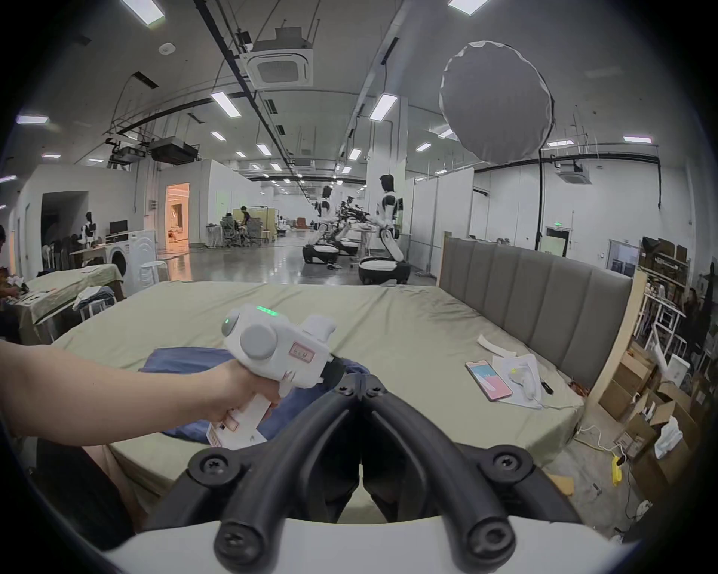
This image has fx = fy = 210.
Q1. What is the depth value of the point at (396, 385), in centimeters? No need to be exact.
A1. 48

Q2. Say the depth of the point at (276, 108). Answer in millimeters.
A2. 5495

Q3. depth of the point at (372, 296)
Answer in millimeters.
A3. 1125

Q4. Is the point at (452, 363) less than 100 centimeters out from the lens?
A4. yes

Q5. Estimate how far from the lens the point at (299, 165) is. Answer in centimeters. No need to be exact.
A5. 794

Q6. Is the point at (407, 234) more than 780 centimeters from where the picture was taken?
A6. no

